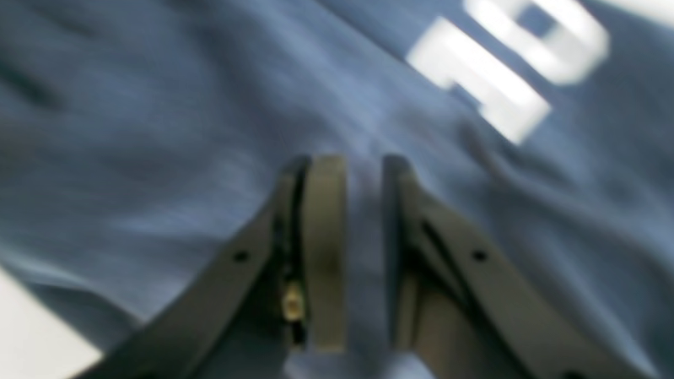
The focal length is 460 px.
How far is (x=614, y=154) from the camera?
0.461 ft

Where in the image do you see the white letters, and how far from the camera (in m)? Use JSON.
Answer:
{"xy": [487, 73], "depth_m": 0.158}

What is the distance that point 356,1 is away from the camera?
0.532 feet

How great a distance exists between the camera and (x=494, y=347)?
64 mm

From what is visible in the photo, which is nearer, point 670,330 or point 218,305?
point 218,305

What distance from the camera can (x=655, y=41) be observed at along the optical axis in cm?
14.1

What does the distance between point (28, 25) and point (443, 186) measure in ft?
0.588

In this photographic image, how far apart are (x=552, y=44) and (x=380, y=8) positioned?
0.193 feet

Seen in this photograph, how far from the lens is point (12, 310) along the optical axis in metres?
0.207

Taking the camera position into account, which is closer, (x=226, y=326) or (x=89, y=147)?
(x=226, y=326)

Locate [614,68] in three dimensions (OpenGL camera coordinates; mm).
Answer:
(89, 39, -146)

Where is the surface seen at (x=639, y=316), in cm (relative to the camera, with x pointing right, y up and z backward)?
(9.3, -3.9, -13.6)

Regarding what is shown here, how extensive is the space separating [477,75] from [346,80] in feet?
0.148

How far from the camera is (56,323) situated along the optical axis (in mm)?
192

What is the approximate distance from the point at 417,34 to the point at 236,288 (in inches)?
4.76

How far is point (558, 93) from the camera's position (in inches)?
5.97

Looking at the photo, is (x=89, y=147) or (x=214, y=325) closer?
(x=214, y=325)

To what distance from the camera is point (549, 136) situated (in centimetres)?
14.7
